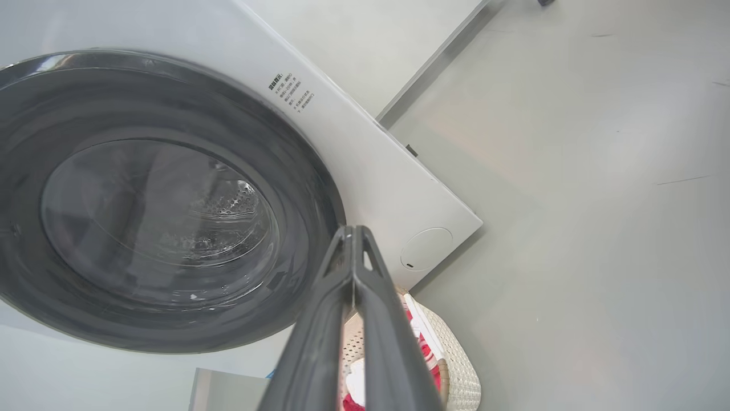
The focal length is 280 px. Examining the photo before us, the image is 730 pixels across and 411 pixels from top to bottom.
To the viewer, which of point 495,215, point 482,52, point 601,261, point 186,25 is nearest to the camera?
point 186,25

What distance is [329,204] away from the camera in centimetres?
40.4

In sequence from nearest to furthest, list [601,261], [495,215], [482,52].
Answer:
[601,261], [495,215], [482,52]

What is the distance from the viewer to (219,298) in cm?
48.8

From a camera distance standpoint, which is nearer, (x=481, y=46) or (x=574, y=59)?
(x=574, y=59)

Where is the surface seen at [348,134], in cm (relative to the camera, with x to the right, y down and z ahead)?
(-2.4, -12.7, 38.4)

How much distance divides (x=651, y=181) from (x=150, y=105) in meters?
0.66

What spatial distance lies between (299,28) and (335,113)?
640mm

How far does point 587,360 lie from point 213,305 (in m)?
0.58

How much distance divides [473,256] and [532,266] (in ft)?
0.38

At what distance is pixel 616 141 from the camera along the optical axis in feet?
1.50

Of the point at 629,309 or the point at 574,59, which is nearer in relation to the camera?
the point at 629,309

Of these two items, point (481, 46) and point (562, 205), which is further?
point (481, 46)

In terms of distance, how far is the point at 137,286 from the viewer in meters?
0.45

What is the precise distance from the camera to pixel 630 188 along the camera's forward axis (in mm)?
412

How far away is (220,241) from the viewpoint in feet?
1.53

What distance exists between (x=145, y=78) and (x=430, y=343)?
45.5 cm

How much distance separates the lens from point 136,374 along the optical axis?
0.95 m

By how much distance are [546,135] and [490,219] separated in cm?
20.4

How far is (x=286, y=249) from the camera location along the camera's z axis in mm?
449

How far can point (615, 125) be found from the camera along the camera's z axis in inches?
18.50

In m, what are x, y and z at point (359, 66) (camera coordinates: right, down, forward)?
(-0.022, -0.522, 0.907)

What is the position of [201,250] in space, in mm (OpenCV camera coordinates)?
(-277, 40, 469)
